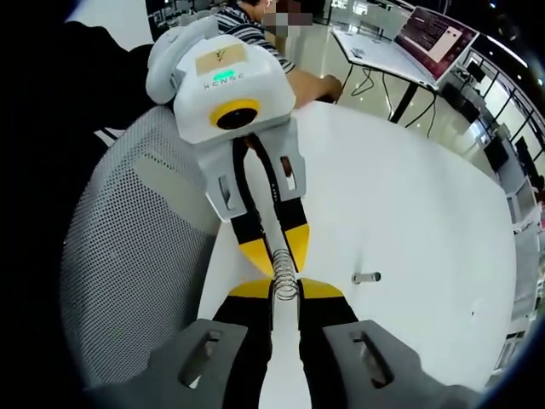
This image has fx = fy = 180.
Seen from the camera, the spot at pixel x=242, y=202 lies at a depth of 13.5 cm.
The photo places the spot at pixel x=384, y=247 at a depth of 24.7 cm.
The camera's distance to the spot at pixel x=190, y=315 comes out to 21.9 cm.
